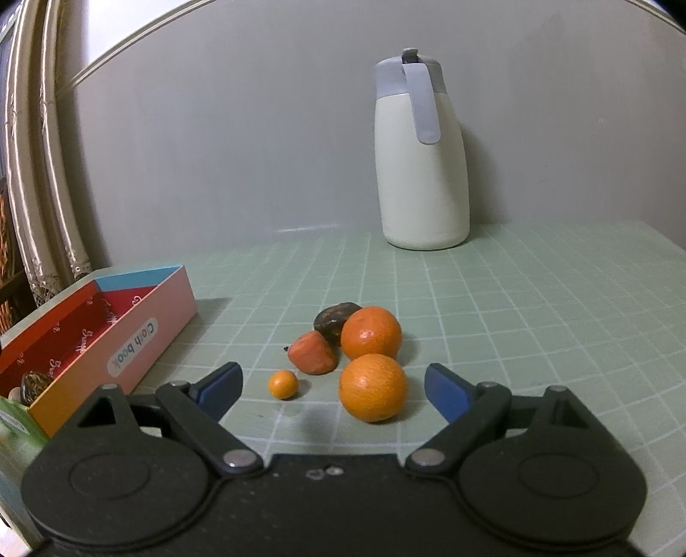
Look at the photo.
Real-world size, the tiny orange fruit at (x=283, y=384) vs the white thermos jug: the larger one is the white thermos jug.
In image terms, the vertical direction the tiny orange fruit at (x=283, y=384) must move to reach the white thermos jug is up.
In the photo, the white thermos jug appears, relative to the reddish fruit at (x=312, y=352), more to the right.
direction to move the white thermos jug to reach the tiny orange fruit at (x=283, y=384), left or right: left
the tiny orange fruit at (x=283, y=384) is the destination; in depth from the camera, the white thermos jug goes closer
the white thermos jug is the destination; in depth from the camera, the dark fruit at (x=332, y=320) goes farther
